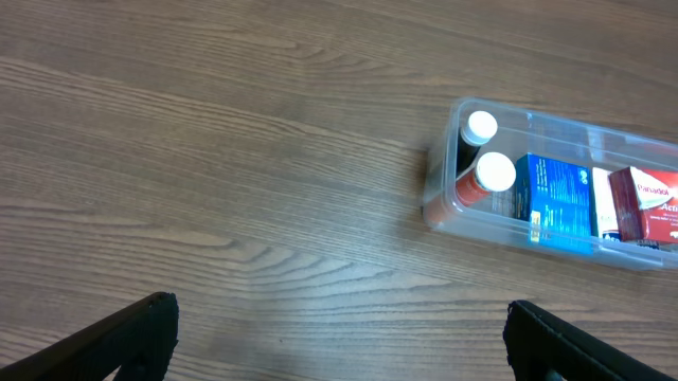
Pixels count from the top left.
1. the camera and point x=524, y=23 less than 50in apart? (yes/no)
yes
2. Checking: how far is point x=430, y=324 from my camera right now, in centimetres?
37.7cm.
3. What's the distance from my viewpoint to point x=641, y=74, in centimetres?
The camera is 55.1cm from point x=641, y=74.
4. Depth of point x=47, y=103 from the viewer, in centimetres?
Somewhere near 39.9cm.
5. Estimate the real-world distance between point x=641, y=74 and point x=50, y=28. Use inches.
Estimated: 34.0in.
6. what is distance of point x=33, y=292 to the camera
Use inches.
It's 13.2in away.
